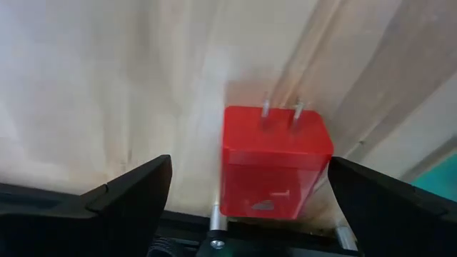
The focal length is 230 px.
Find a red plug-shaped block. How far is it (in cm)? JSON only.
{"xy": [275, 168], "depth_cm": 10.1}
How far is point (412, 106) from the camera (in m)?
0.112
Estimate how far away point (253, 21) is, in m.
0.090
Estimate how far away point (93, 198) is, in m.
0.067
